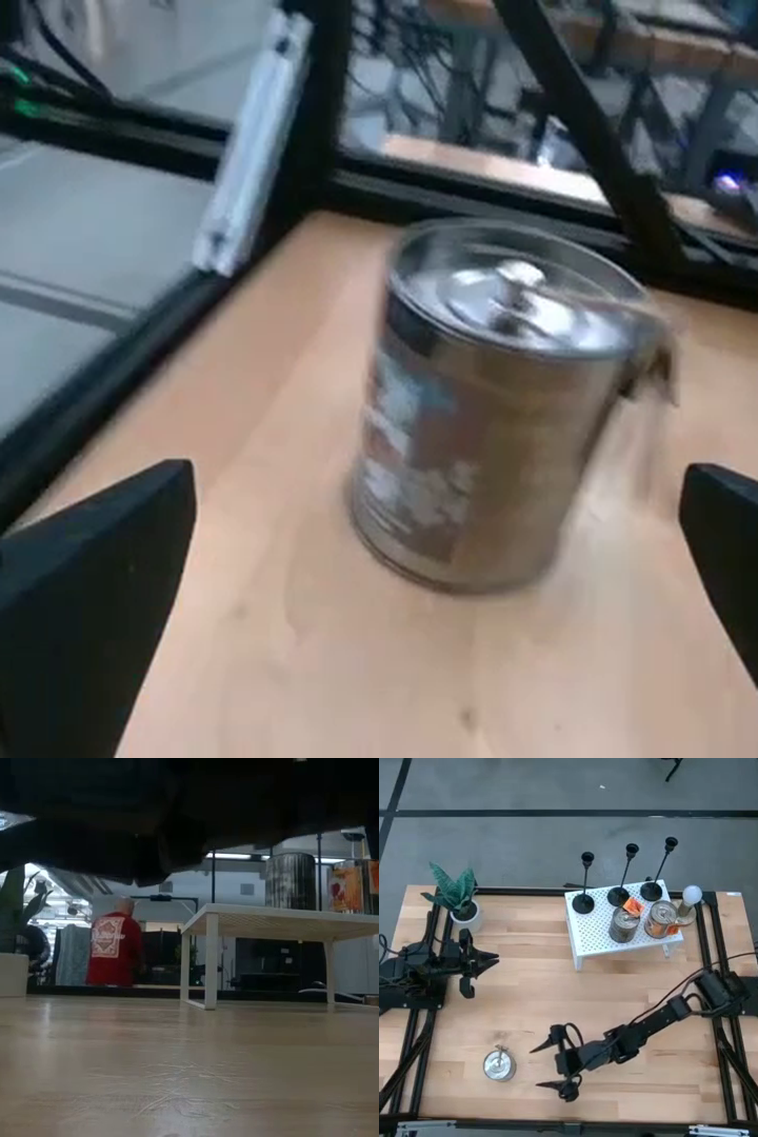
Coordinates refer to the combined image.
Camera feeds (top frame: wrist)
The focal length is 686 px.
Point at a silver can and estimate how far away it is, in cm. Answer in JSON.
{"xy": [492, 401], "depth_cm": 17.1}
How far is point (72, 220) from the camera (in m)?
2.13
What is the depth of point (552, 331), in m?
0.18
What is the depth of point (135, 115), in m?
0.47
